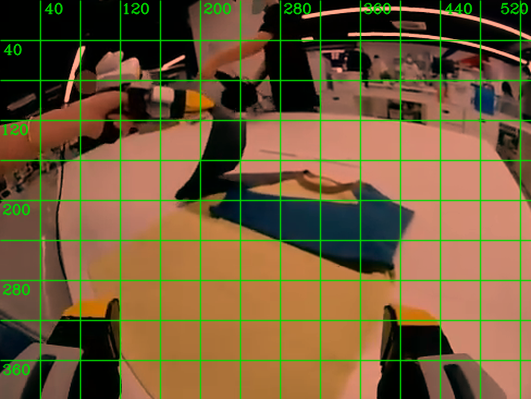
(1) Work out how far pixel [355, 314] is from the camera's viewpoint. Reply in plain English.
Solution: Pixel [355, 314] is at a depth of 19.2 centimeters.
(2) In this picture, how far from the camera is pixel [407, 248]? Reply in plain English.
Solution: From the lens, pixel [407, 248] is about 24.9 centimeters away.
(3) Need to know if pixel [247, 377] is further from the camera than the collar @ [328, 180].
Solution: No
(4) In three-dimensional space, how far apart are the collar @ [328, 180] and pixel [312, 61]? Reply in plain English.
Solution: The distance from the collar @ [328, 180] to pixel [312, 61] is 248.9 centimeters.
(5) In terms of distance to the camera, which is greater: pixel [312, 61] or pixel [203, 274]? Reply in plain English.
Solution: As for pixel [312, 61] and pixel [203, 274], the farther away is pixel [312, 61].
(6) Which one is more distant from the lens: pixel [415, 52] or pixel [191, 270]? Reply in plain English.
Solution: As for pixel [415, 52] and pixel [191, 270], the farther away is pixel [415, 52].
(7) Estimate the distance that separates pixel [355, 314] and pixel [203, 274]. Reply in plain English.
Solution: The straight-line distance between pixel [355, 314] and pixel [203, 274] is 18.0 centimeters.
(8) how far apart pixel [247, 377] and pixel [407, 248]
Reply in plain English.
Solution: In the real scene, pixel [247, 377] and pixel [407, 248] are separated by 23.4 centimeters, point to point.
